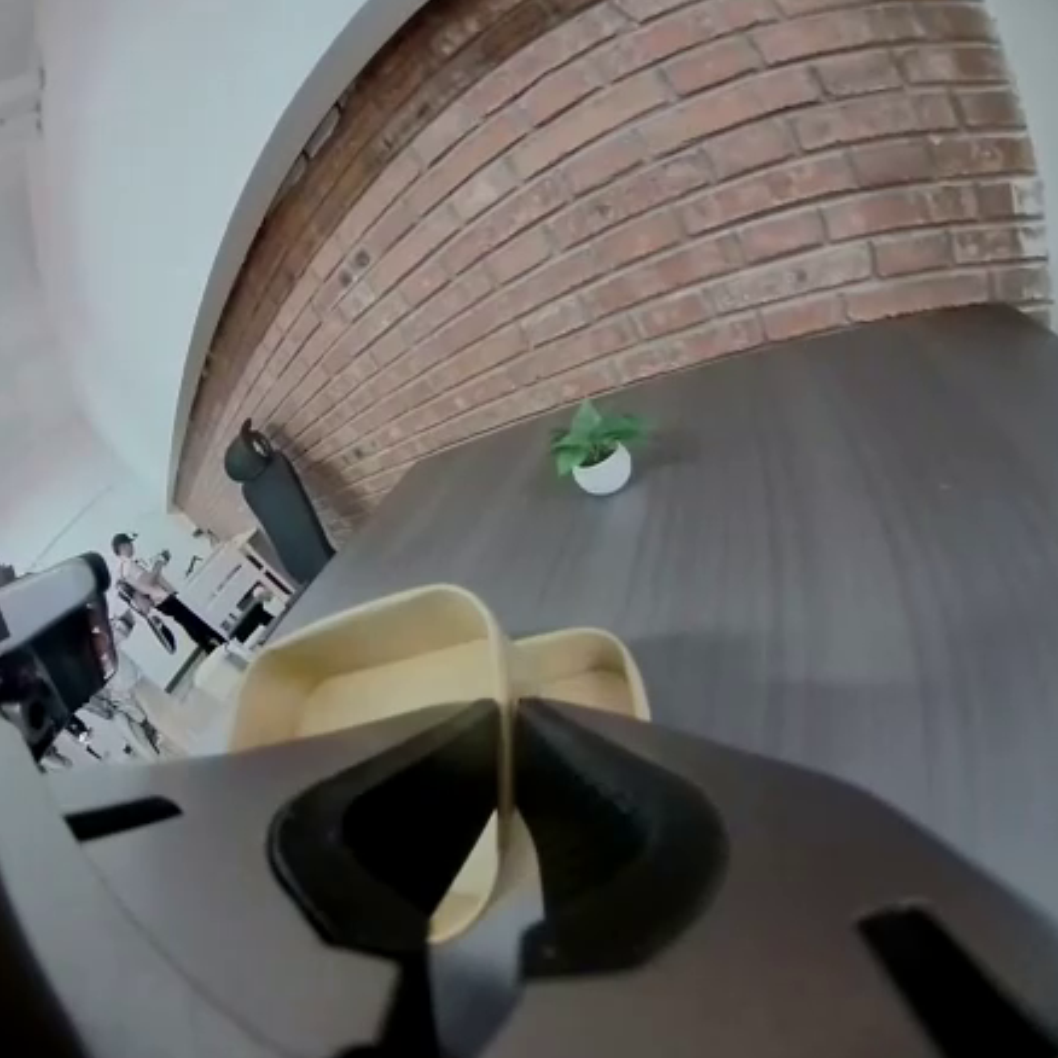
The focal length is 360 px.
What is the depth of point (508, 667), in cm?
11.9
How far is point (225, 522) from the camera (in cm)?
246.6
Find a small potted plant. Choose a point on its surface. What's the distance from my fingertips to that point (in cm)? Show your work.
Where the fingertips would meet: at (487, 693), depth ≈ 10.7 cm
Small potted plant: at (590, 450), depth ≈ 35.4 cm
Forward = object depth − fingertip depth = 35.4 − 10.7 = 24.7 cm
Right of the fingertips ≈ 8.7 cm
Down from the fingertips ≈ -12.4 cm
Total distance = √(forward² + right² + down²) = √(24.7² + 8.7² + (-12.4)²) = 29.0 cm
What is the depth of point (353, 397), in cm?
89.1
